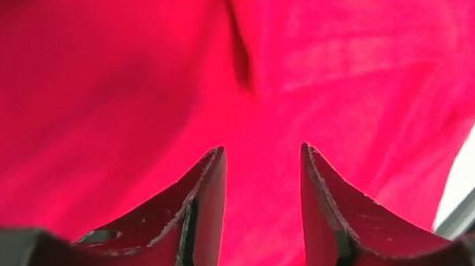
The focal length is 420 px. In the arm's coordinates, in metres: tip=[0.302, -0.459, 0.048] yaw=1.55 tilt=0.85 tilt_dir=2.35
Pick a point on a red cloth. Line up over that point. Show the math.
Red cloth: pixel (133, 12)
Spot straight below the gripper: (213, 132)
Offset right in the image ≈ -0.031 m
Offset up in the image ≈ 0.051 m
Image right, in the arm's axes = (cos(yaw), sin(yaw)) = (cos(1.55), sin(1.55)) = (0.021, 1.000)
Image up, in the arm's axes = (-sin(yaw), cos(yaw)) = (-1.000, 0.021)
Move = offset right * image right + offset up * image up = -0.031 * (0.021, 1.000) + 0.051 * (-1.000, 0.021) = (-0.052, -0.030) m
Goal = tip + move = (0.302, -0.459) + (-0.052, -0.030) = (0.250, -0.489) m
Distance to move = sqrt((-0.052)^2 + (-0.030)^2) = 0.060 m
Lined up already (within 0.02 m)? 0.060 >= 0.02, so no
